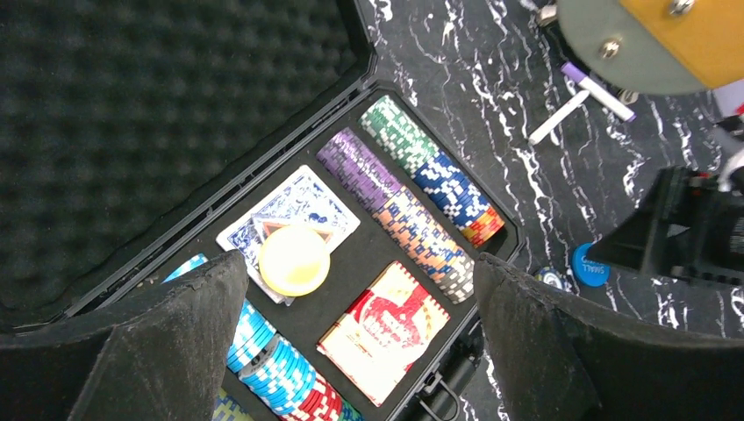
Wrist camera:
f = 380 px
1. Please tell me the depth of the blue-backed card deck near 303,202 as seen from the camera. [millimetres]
Approximately 295 millimetres.
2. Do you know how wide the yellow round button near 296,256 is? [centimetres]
Approximately 4.9 centimetres.
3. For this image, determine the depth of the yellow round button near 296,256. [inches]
Approximately 10.5 inches.
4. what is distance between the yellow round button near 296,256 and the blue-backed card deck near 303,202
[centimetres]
Approximately 4.8 centimetres.
